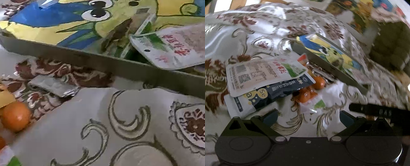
### Depth reading at the damask-patterned cloth at (157, 124) in inches? Number only.
7.7

### Given 7 inches, is the small silver wrapper at (54, 86) nearer the camera than that? Reply YES or NO.
NO

### Farther one, the spot at (183, 148) or the shallow grey tray at (157, 72)?
shallow grey tray at (157, 72)

### Now determine: the spot at (42, 76) or the spot at (105, 7), which is farther from the camera?
spot at (105, 7)

### Let me check the distance from the spot at (183, 148) to the damask-patterned cloth at (157, 124). Measure in inches. Number only.
1.4

